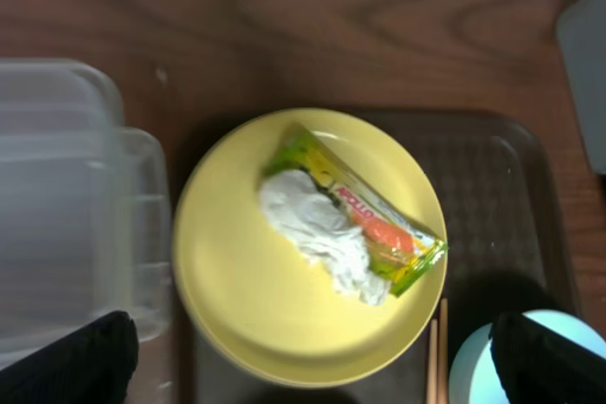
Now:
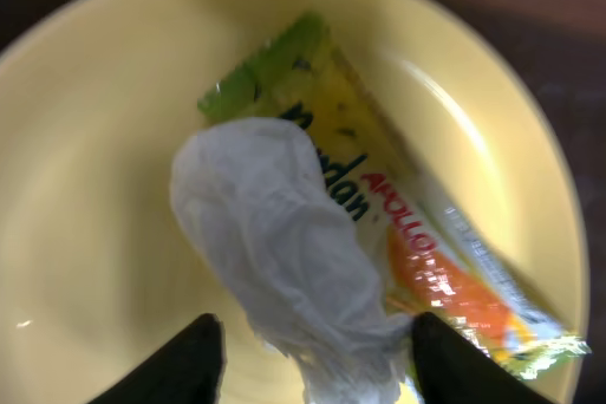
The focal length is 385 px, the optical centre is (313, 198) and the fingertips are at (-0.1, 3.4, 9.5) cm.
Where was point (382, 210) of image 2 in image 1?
[347, 203]
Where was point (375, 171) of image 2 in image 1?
[340, 187]
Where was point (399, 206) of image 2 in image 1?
[354, 200]
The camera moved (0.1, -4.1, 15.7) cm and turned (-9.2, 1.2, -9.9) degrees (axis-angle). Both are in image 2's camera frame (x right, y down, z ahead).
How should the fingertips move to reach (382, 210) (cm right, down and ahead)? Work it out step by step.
In image 1: (347, 203)
Lens distortion: small
Without the rotation = (347, 203) rotated by (9.2, -1.2, 9.9) degrees = (343, 146)
Shift in y = 146 − 210 = -64 px
Pixels from centre = 146 − 198 = -52 px
Depth = (focal length × move down − pixels from centre × move ahead) / shift = (385 × (-4.1) − (-52) × 15.7) / (-64) = (-1578.5 − (-816.4)) / (-64) = -762.1 / (-64) = 11.9 cm
Right of the camera = (x − centre x) × depth / focal length = (382 − 313) × 11.9 / 385 = 2.1 cm
Down from the camera = (y − centre y) × depth / focal length = (210 − 198) × 11.9 / 385 = 0.4 cm
From the fingertips = (right, down, depth) − fingertips = (2.1, 0.4, 11.9) − (-0.1, 3.4, 9.5) = (2.2, -3.0, 2.4) cm
Between the fingers? no
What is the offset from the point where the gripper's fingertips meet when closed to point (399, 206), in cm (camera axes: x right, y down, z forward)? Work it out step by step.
In image 1: (354, 200)
Lens distortion: small
Without the rotation = (354, 200) rotated by (9.2, -1.2, 9.9) degrees = (351, 144)
Shift in y = 144 − 206 = -62 px
Pixels from centre = 144 − 198 = -54 px
Depth = (focal length × move down − pixels from centre × move ahead) / shift = (385 × (-4.1) − (-54) × 15.7) / (-62) = (-1578.5 − (-847.8)) / (-62) = -730.7 / (-62) = 11.8 cm
Right of the camera = (x − centre x) × depth / focal length = (399 − 313) × 11.8 / 385 = 2.6 cm
Down from the camera = (y − centre y) × depth / focal length = (206 − 198) × 11.8 / 385 = 0.2 cm
From the fingertips = (right, down, depth) − fingertips = (2.6, 0.2, 11.8) − (-0.1, 3.4, 9.5) = (2.7, -3.2, 2.3) cm
Between the fingers? no
